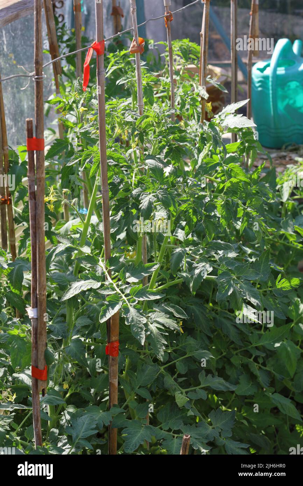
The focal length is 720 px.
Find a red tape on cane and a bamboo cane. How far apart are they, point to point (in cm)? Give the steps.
Red tape on cane: at (88, 58), depth ≈ 163.1 cm
Bamboo cane: at (33, 283), depth ≈ 148.1 cm
Offset in the image plane ≈ 50.9 cm
Depth offset = 163.1 - 148.1 = 15.0 cm
Straight-line distance = √(offset in the image plane² + depth offset²) = √(50.9² + 15.0²) = 53.1 cm
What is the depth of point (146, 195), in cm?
163.0
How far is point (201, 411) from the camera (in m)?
1.968
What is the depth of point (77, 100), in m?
1.877
